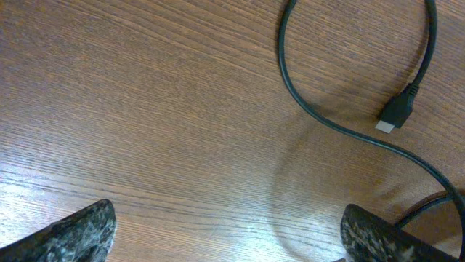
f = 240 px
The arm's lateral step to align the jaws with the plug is 0.161 meters to the right.
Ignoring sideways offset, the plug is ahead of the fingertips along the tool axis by 0.144 meters.
